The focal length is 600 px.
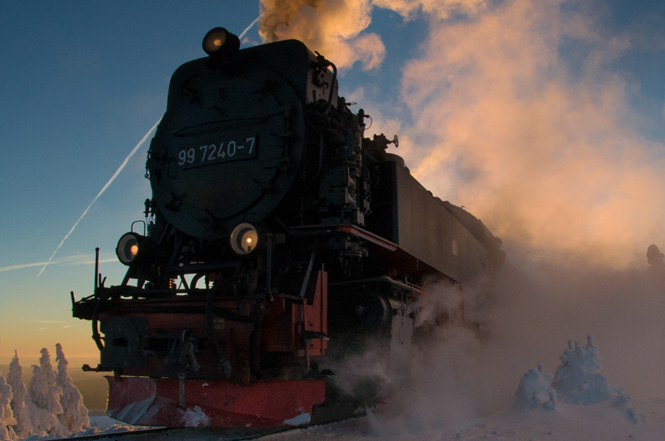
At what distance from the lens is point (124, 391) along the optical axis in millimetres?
7104

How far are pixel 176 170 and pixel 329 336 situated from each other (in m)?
2.98

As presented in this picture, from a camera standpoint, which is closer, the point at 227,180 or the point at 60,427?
the point at 227,180

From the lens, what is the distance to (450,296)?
10.8 meters

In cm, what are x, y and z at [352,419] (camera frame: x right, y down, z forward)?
(35, 306, 925)

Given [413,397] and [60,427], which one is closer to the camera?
[413,397]

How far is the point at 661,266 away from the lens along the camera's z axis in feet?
56.3

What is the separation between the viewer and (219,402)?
6.60 meters

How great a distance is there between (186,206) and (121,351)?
2.06 meters

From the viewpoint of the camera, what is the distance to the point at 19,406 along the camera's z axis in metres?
26.9

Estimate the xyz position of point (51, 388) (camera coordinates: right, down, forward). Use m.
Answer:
(-11.58, 7.25, 28.43)

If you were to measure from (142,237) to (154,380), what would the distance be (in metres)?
2.18

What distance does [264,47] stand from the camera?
335 inches

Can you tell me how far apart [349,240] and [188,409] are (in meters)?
2.53

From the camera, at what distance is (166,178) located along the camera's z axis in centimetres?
866

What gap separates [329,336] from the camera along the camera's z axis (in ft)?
27.1

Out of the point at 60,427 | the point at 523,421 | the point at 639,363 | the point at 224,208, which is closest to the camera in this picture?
the point at 523,421

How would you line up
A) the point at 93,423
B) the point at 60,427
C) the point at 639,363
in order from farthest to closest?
1. the point at 60,427
2. the point at 639,363
3. the point at 93,423

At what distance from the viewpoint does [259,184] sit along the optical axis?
772cm

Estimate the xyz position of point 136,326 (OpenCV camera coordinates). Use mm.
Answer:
(-2046, 1170, 7088)

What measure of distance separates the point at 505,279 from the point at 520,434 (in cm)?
921

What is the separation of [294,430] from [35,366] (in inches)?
945

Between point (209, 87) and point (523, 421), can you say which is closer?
point (523, 421)
